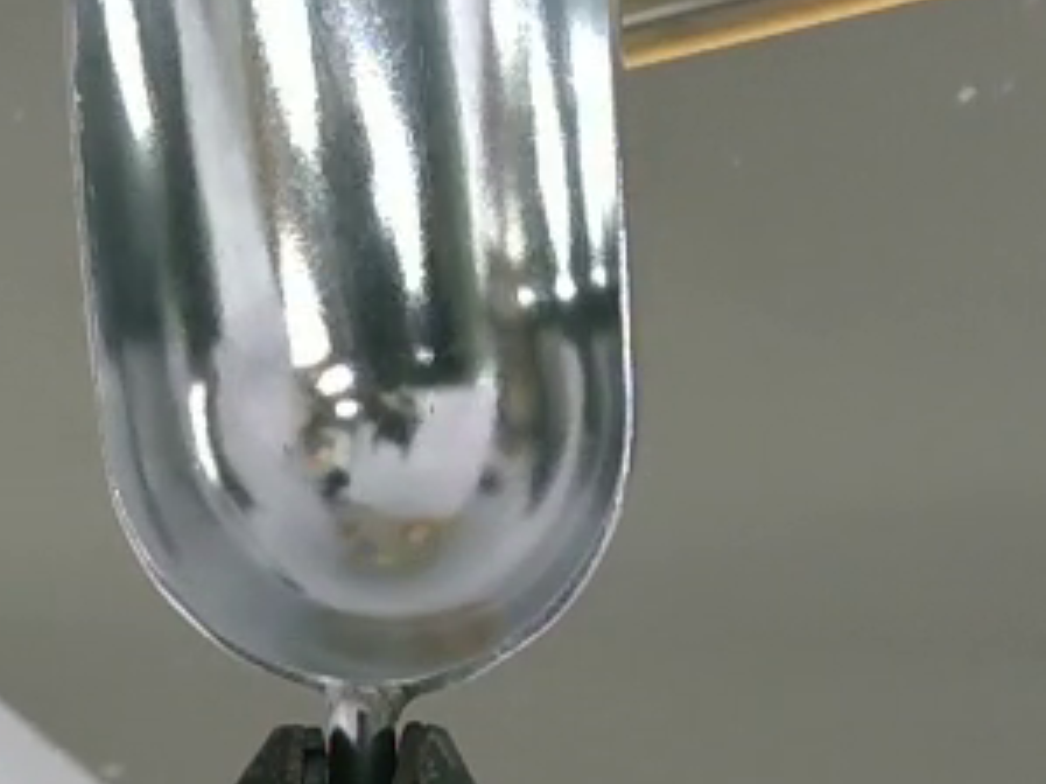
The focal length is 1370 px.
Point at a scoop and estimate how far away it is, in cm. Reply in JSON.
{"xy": [348, 5], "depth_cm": 12.1}
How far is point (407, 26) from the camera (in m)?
0.12
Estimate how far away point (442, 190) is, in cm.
12.5
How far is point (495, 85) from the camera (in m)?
0.12
